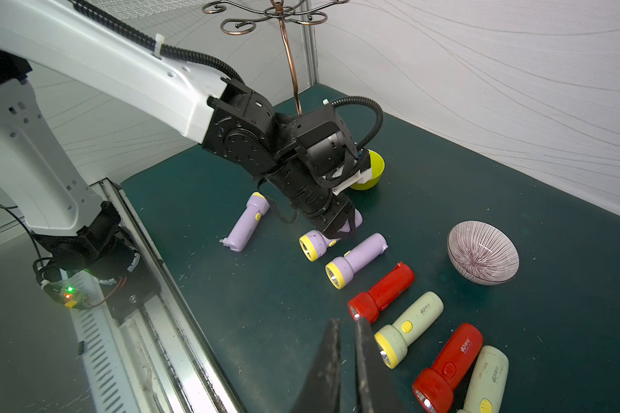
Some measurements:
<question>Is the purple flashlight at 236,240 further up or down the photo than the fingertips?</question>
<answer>up</answer>
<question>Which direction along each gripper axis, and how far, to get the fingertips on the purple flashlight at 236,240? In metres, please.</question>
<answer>0.215 metres left; 0.187 metres down; 0.314 metres forward</answer>
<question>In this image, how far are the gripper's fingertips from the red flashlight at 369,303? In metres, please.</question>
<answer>0.297 metres</answer>
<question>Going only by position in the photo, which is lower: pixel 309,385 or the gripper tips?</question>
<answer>pixel 309,385</answer>
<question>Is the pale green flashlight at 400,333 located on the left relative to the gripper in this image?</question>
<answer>no</answer>
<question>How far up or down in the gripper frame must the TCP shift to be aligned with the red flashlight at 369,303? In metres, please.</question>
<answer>0.215 metres down</answer>
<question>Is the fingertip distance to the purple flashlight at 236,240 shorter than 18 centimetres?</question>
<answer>no</answer>
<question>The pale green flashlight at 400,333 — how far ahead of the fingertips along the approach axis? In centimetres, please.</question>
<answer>16.0 centimetres</answer>
